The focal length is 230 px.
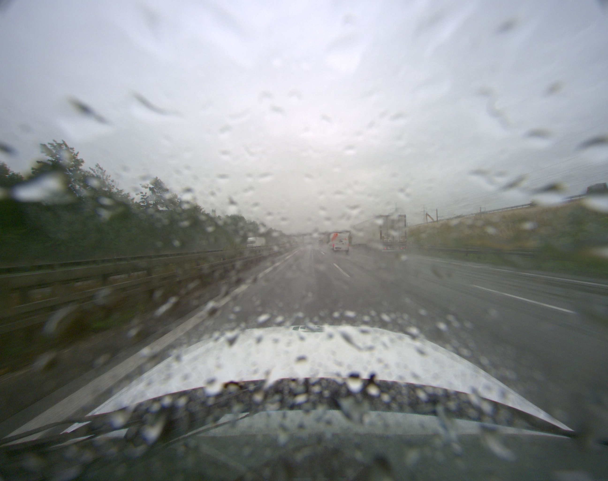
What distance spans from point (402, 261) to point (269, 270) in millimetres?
14349

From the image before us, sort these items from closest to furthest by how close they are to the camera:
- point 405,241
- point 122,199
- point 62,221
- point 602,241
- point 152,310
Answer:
point 152,310, point 602,241, point 405,241, point 62,221, point 122,199

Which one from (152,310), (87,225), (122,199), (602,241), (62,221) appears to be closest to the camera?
(152,310)

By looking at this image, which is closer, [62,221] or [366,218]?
[366,218]

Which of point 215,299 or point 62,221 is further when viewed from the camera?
point 62,221

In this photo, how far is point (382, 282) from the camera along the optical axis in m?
21.4

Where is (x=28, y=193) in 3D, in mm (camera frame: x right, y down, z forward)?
(-30452, -4923, 24739)

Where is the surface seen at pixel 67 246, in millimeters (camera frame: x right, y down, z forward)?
(-27077, 753, 25561)

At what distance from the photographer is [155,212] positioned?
46823 mm

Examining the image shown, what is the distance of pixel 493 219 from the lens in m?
25.6

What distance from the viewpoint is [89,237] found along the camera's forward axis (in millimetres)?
28495

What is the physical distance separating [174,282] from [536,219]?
83.1 feet

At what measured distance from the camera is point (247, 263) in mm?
13279

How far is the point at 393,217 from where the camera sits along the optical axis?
2166 cm

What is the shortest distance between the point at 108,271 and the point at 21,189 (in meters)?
34.6

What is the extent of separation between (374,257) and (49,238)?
36773mm

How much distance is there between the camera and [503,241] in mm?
18497

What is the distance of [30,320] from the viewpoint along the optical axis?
3.20 meters

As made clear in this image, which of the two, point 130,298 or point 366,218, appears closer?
point 130,298

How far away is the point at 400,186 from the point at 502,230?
10.1 metres

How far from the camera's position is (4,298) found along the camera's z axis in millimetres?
4172

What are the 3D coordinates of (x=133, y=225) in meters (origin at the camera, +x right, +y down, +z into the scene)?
(-28.10, -2.21, 36.52)

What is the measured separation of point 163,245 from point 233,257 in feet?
130
